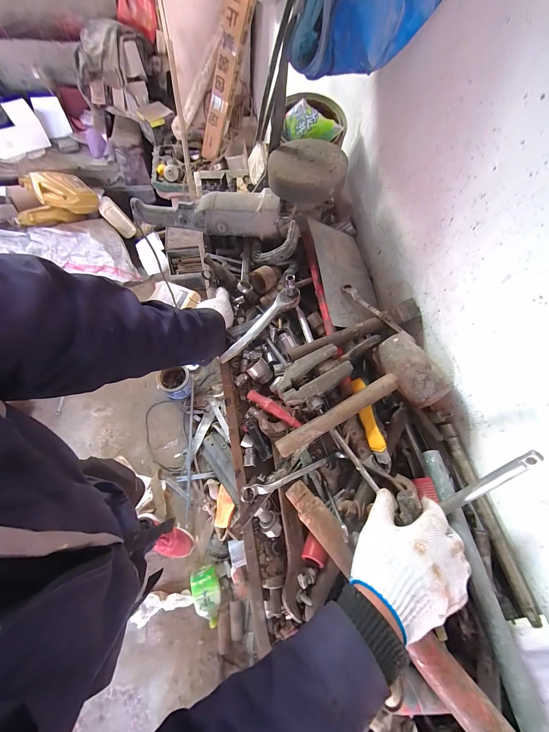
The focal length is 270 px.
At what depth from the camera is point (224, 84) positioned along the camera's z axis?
121.4cm

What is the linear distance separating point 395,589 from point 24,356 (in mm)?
424

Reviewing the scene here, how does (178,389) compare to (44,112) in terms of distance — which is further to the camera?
(44,112)

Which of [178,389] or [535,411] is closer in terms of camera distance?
[535,411]

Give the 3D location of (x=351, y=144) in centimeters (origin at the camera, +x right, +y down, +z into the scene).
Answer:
(17.3, -50.1, 60.7)

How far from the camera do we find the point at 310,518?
38.4 cm

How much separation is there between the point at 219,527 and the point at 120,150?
226.1 centimetres

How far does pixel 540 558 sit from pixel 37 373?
1.965 feet

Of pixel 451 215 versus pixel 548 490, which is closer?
pixel 548 490

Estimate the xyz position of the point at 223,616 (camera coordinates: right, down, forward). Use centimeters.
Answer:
(-20.7, 102.6, 110.0)

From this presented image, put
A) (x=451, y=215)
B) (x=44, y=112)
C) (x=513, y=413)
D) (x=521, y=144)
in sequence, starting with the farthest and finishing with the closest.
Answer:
(x=44, y=112) → (x=451, y=215) → (x=513, y=413) → (x=521, y=144)

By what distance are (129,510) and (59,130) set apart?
239.3cm

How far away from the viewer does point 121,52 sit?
1581mm

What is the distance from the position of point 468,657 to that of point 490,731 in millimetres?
90

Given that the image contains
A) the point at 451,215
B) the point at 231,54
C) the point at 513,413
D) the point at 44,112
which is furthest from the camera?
the point at 44,112

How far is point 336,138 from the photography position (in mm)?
550

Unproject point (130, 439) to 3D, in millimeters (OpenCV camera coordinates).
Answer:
(-734, 376, 1373)

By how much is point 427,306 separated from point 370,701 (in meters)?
0.488

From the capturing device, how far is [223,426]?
1.390 m

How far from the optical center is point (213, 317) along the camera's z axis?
0.501 meters

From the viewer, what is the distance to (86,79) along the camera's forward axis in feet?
4.993

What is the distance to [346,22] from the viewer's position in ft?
1.248

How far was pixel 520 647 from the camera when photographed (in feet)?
1.100
